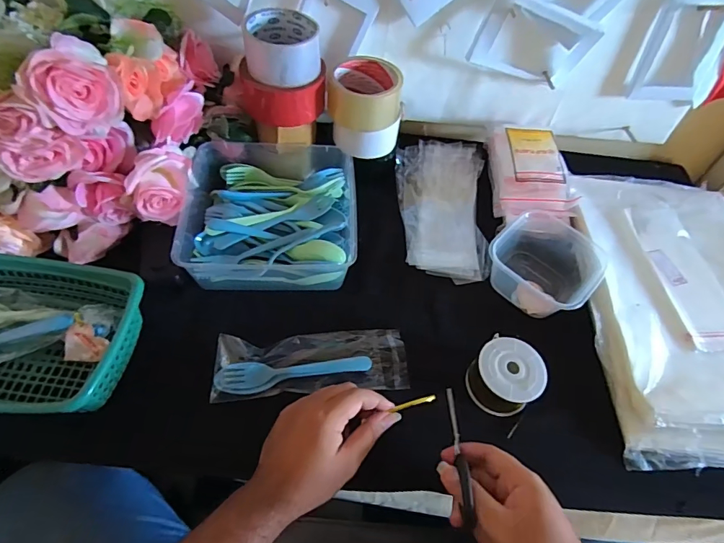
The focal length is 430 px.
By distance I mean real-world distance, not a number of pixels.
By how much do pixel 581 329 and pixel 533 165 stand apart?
0.234 metres

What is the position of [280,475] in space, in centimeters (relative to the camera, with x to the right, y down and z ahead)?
(-6.7, 16.7, 34.8)

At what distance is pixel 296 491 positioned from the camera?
34.6cm

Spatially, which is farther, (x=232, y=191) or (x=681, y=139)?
(x=681, y=139)

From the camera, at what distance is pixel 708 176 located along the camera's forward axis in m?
0.723

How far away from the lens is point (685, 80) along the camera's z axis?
587 millimetres

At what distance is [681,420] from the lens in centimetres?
42.2

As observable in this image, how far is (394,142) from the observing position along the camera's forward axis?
606 mm

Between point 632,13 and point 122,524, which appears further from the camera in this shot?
point 632,13

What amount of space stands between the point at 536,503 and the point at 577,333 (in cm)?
21.3

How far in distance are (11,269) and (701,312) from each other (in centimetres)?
78.2

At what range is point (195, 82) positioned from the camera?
0.534 m

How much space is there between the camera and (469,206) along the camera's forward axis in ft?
1.996

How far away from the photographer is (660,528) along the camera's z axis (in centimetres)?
45.1

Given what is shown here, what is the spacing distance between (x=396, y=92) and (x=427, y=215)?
0.168 meters

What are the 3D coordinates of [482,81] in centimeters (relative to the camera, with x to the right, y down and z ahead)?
(17.1, -27.1, 60.8)

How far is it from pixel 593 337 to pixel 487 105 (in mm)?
367

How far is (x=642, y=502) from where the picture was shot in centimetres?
42.0

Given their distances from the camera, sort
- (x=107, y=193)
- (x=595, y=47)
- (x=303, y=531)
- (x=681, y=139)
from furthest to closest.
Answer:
(x=303, y=531) → (x=681, y=139) → (x=595, y=47) → (x=107, y=193)

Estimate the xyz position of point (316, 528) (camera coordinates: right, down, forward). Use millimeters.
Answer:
(-88, 500, 831)

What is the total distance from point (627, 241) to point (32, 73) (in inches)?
26.57

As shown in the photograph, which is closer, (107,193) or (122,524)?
(122,524)

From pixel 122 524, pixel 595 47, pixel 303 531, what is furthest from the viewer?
pixel 303 531
